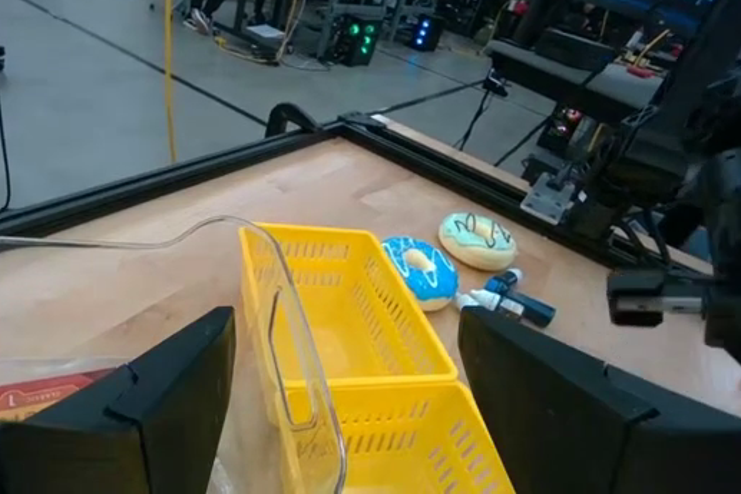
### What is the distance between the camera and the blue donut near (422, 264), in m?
~0.415 meters

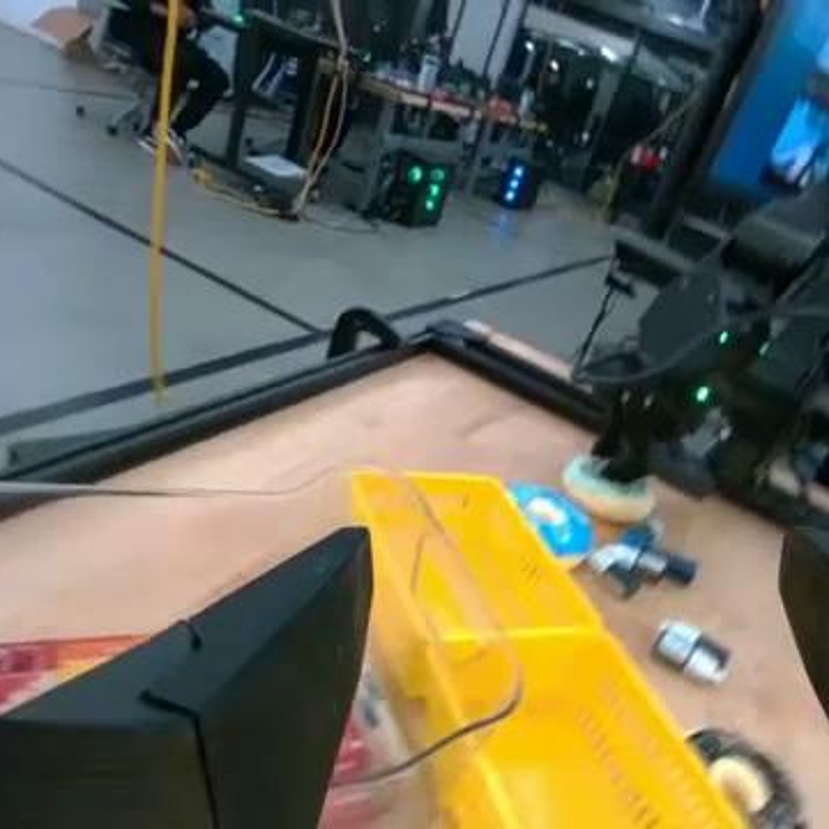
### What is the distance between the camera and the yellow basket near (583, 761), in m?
~0.396 meters

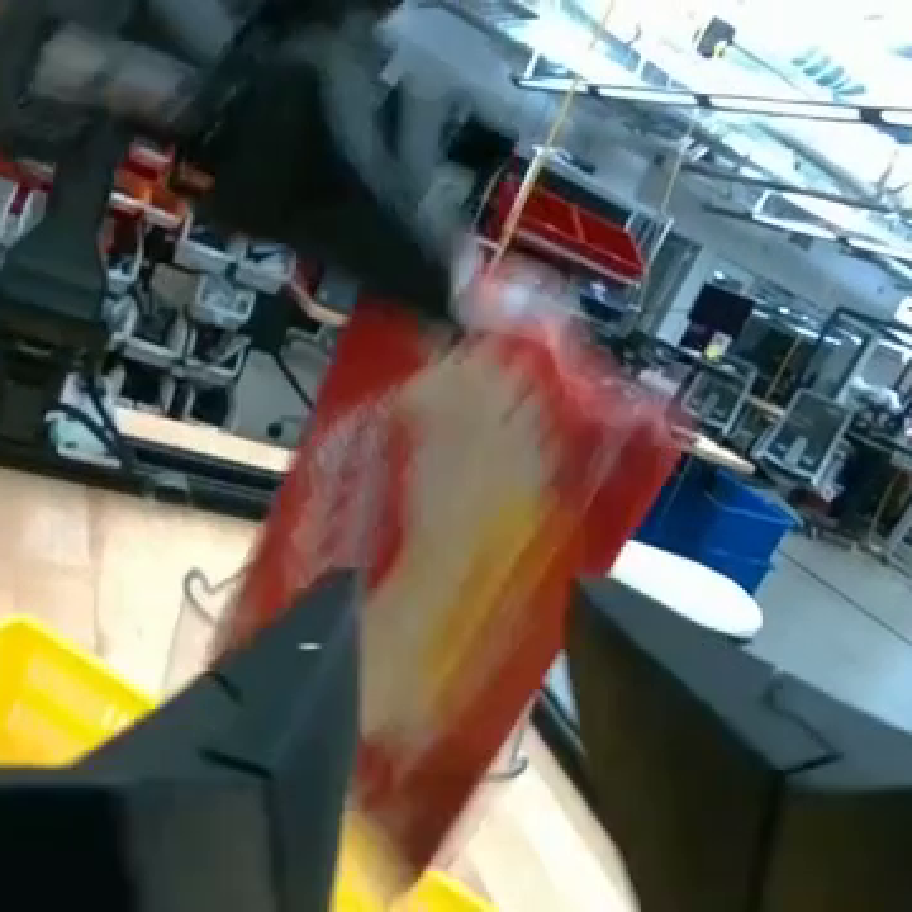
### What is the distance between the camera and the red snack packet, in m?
~0.186 meters

